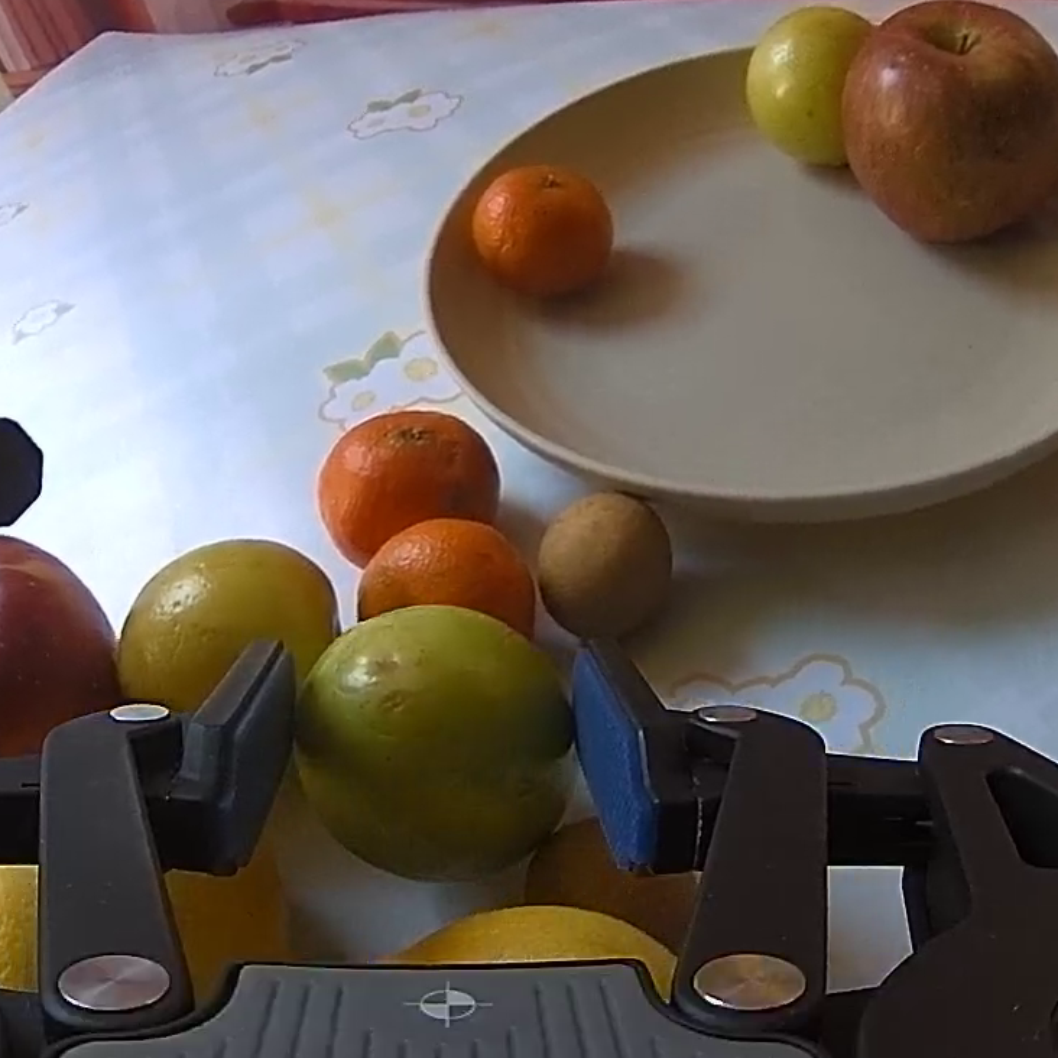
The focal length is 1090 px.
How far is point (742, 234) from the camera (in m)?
0.30
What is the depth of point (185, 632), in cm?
19.4
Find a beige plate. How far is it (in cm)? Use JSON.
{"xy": [769, 351], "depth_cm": 25.9}
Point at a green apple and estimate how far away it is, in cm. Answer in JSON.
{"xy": [801, 58], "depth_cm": 28.6}
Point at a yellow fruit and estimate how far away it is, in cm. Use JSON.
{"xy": [231, 593], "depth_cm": 19.7}
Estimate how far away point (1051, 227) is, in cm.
25.7
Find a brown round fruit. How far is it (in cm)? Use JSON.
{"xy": [609, 561], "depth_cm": 20.4}
